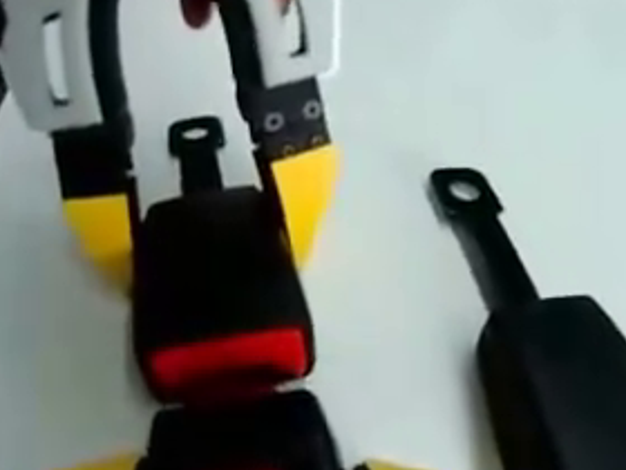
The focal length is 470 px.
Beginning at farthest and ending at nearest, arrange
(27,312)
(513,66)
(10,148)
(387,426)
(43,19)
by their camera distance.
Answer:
(513,66) → (10,148) → (27,312) → (387,426) → (43,19)

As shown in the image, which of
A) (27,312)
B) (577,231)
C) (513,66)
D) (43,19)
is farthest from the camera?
(513,66)

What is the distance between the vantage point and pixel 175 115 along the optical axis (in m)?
0.252

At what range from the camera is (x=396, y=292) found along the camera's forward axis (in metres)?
0.174

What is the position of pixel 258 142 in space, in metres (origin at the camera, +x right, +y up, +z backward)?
(-0.016, 0.029, -0.144)

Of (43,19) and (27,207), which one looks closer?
(43,19)

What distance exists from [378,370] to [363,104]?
16.1 cm

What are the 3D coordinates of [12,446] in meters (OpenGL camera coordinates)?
(-0.098, -0.070, -0.123)

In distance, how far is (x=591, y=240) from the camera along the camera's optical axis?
19.7cm

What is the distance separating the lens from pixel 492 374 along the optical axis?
13.9cm

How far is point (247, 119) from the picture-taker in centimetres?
14.0

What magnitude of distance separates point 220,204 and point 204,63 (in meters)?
0.169

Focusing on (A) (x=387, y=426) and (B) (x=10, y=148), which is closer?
(A) (x=387, y=426)

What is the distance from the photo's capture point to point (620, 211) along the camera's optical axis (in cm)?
21.3

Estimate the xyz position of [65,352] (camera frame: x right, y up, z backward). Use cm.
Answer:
(-8.8, -4.2, -15.0)

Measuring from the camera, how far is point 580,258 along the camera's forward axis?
0.622 ft

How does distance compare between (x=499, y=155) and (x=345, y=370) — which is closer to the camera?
(x=345, y=370)

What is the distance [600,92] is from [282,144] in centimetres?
29.0

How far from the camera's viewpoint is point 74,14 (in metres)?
0.106

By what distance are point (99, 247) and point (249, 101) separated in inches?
2.62

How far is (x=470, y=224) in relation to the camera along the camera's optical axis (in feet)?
0.630

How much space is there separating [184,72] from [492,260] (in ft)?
0.717

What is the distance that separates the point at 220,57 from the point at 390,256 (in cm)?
19.5
